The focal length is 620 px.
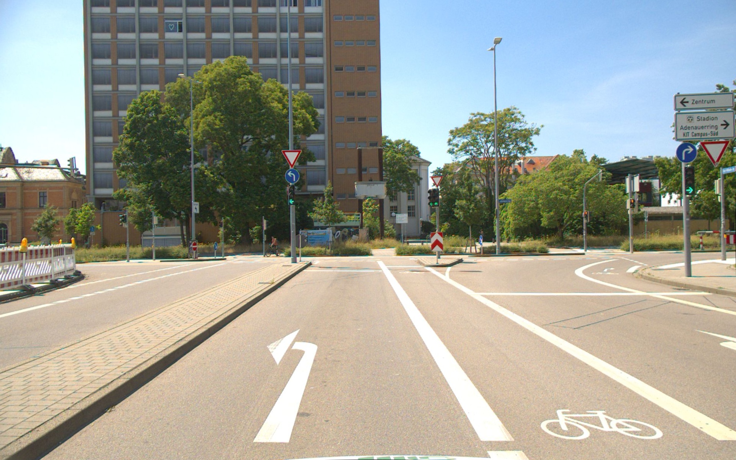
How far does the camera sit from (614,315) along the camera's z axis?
11.5m

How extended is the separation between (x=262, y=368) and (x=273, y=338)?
1.79 meters

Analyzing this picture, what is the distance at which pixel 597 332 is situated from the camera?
950cm

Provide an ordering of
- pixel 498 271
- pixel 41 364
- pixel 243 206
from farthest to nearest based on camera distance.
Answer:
1. pixel 243 206
2. pixel 498 271
3. pixel 41 364

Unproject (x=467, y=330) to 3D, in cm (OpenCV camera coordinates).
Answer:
(145, 154, 955)

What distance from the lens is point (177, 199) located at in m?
60.3

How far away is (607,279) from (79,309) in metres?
15.1

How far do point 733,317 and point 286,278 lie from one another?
1129 centimetres

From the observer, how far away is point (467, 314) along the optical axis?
11423 mm

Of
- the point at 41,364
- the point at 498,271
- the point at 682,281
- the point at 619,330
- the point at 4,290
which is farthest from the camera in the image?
the point at 498,271

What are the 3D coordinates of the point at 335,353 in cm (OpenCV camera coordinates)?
(-48, 153, 783)

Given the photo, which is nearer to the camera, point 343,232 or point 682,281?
point 682,281

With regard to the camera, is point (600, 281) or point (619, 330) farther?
point (600, 281)

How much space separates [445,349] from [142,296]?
9.43 meters

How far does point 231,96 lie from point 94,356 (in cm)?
6417

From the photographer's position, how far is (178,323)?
931 cm

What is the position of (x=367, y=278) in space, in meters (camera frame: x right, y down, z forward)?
(-0.19, 1.60, 19.81)

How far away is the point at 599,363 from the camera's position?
286 inches

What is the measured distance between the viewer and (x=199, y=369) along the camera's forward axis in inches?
267

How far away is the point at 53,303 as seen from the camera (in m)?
14.2

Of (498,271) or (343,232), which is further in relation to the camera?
(343,232)

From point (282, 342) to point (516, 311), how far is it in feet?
17.0

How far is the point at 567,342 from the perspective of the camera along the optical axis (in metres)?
8.55
